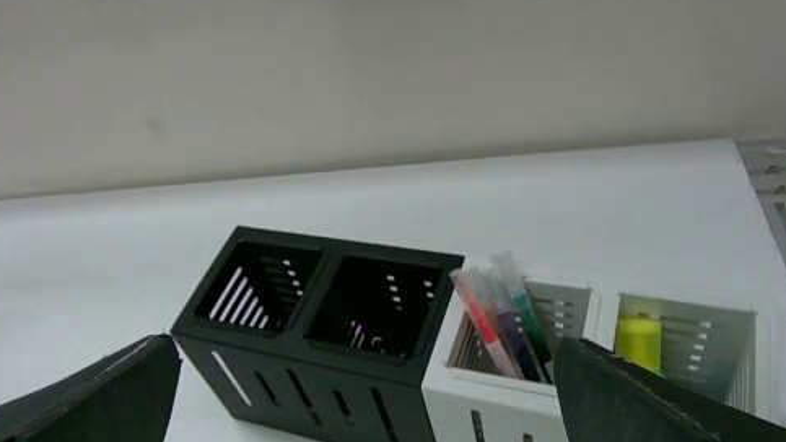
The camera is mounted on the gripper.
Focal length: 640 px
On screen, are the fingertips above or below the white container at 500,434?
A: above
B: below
A
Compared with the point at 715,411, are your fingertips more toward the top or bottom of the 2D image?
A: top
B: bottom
A
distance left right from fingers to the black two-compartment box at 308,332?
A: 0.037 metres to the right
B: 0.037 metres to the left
B
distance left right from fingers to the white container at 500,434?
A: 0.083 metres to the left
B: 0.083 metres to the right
B
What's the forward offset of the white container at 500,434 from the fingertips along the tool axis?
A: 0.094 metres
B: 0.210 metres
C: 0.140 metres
A
